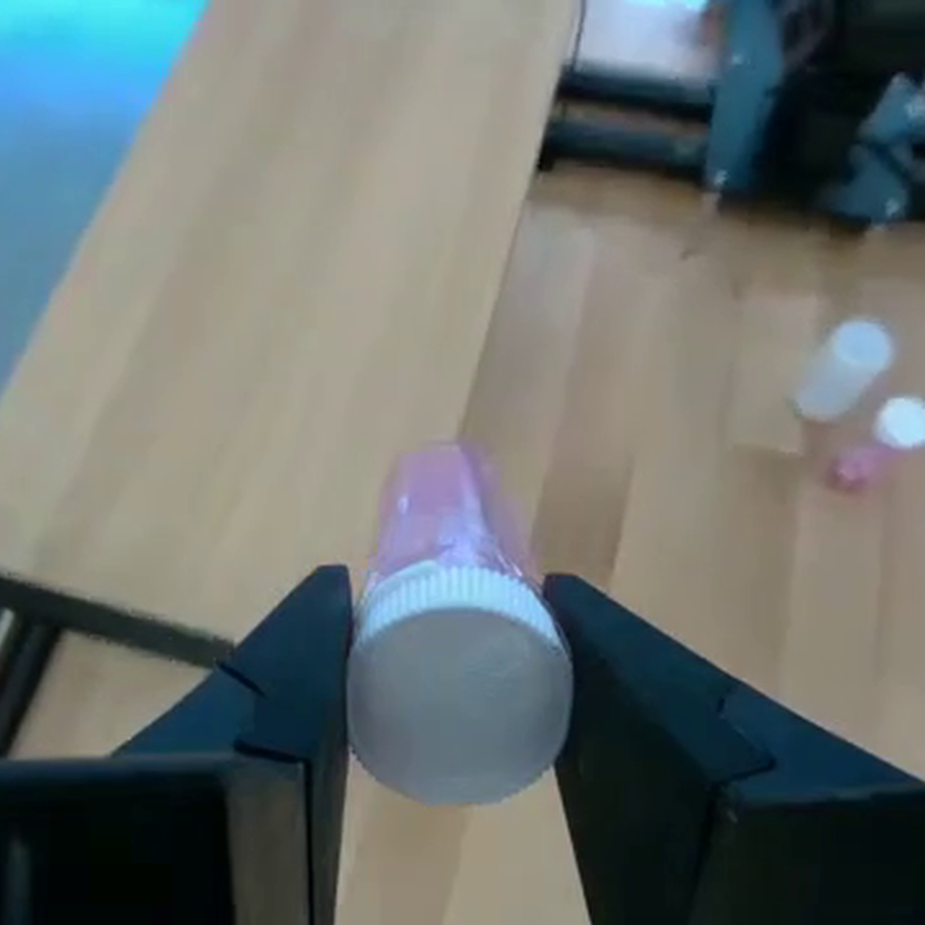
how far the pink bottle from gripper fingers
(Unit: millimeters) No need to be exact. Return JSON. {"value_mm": 24}
